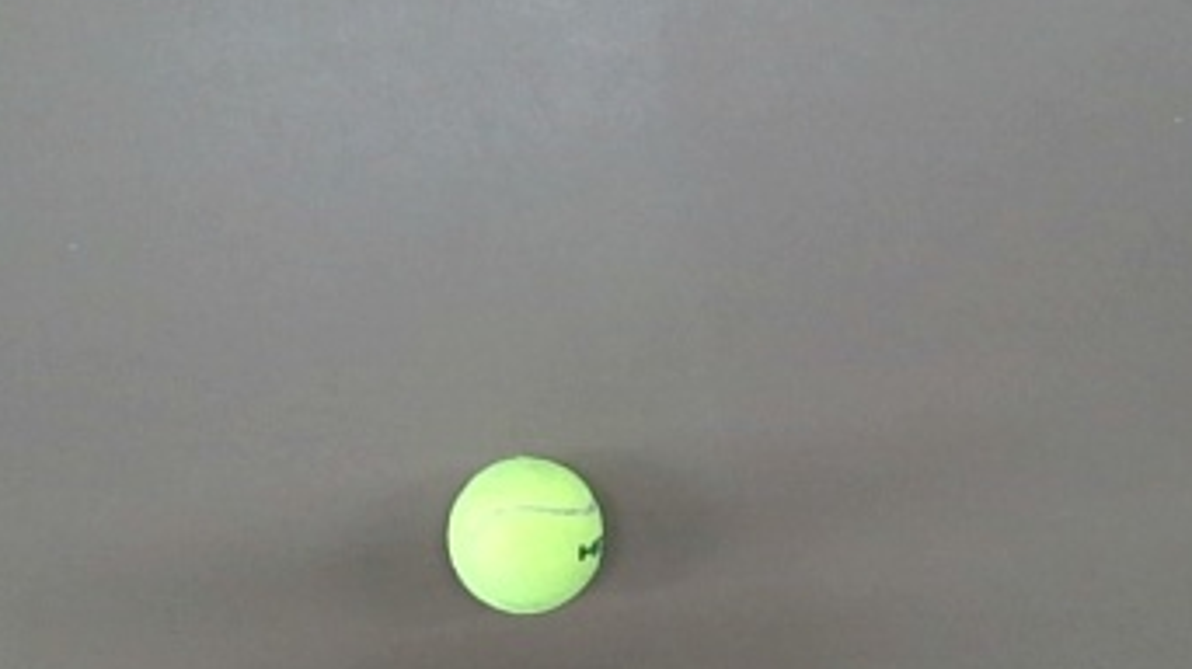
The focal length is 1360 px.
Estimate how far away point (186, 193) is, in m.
0.592
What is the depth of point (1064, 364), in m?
0.604
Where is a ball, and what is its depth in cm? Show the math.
Position in the image: (528, 534)
Endpoints: (447, 536), (604, 536)
Span in pixels = 604 - 447 = 157 px
Physical span ≈ 6.5 cm
Distance from the camera = focal length · physical span / span in pixels = 1360 · 6.5 / 157 = 56.3 cm
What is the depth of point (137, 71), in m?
0.586
